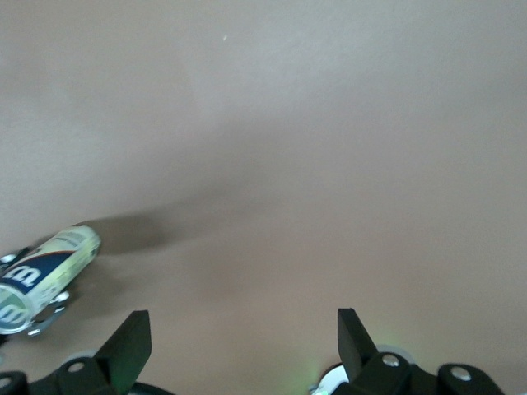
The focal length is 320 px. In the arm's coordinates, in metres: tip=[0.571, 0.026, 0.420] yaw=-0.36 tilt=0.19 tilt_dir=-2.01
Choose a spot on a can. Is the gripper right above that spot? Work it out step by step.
Can: pixel (30, 284)
Going straight down, the gripper lands at: (260, 160)
Gap right in the picture ~ -0.308 m
Gap up in the picture ~ -0.128 m
Picture right, in the arm's axes = (cos(yaw), sin(yaw)) = (cos(-0.36), sin(-0.36)) = (0.936, -0.352)
Picture up, in the arm's axes = (-sin(yaw), cos(yaw)) = (0.352, 0.936)
Move = gap right * picture right + gap up * picture up = -0.308 * (0.936, -0.352) + (-0.128) * (0.352, 0.936) = (-0.333, -0.011) m
Goal = tip + move = (0.571, 0.026) + (-0.333, -0.011) = (0.238, 0.015) m
Length of the move = sqrt((-0.333)**2 + (-0.011)**2) = 0.333 m
Lined up (within 0.02 m)? 0.333 >= 0.02, so no
